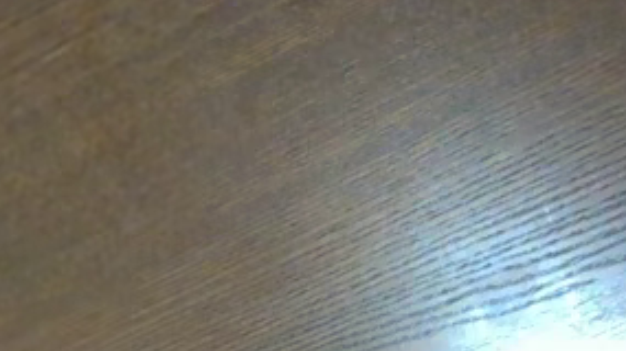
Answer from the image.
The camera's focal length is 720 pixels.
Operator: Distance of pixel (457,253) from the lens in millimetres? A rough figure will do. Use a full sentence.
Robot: Pixel (457,253) is at a depth of 278 mm.
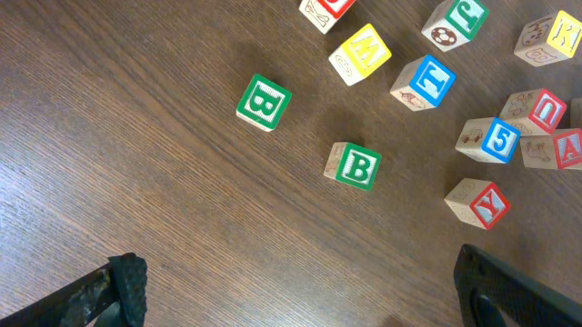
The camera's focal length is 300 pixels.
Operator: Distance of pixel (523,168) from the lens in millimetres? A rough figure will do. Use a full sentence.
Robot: Pixel (523,168) is at a depth of 282 mm.
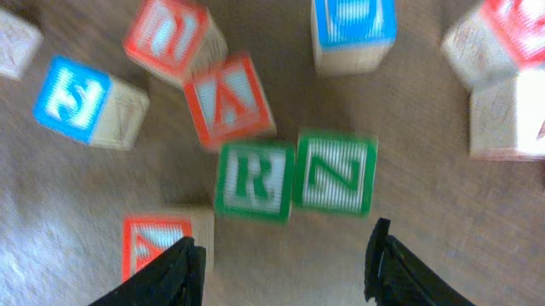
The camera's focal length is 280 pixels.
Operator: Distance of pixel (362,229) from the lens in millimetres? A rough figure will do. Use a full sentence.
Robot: Pixel (362,229) is at a depth of 132 mm.
